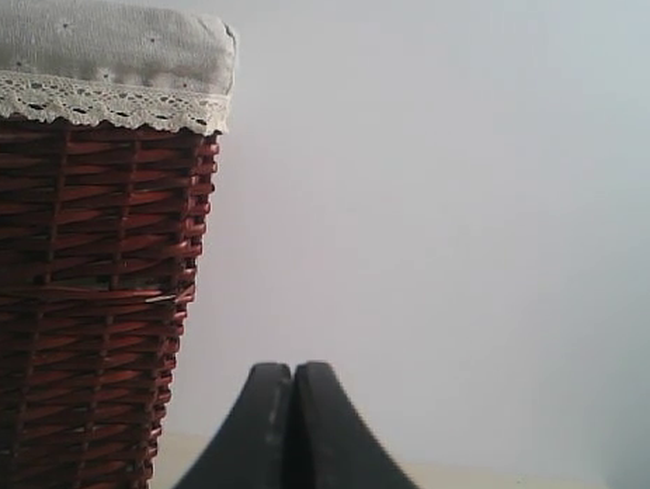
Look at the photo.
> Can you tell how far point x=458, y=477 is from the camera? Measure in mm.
The depth is 723 millimeters.
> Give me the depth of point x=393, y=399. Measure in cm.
71.4 centimeters.
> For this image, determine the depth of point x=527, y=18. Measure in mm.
That's 631 millimeters.
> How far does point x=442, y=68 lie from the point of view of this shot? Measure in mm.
The depth is 635 millimeters.
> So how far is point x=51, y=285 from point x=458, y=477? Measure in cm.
Estimated: 47.8 centimeters.
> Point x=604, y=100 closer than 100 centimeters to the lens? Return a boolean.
true
